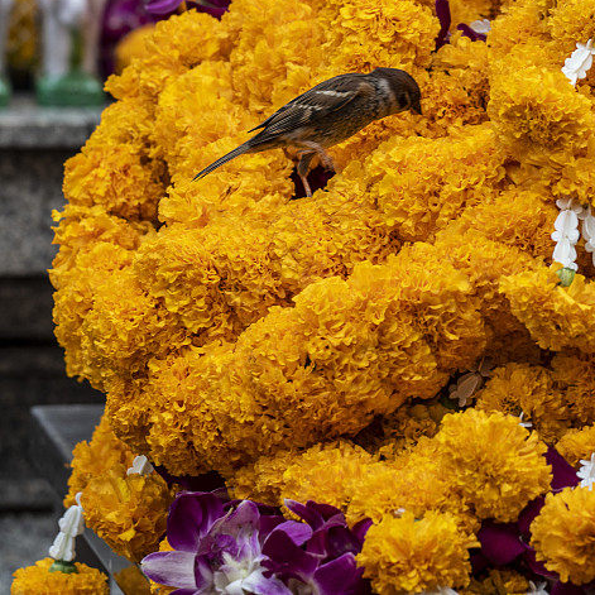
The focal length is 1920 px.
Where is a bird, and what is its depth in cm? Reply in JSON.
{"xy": [330, 118], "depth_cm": 96.9}
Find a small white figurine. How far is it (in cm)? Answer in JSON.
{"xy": [71, 34], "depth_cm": 193.7}
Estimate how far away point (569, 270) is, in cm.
93.2
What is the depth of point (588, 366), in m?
0.953
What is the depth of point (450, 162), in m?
0.977
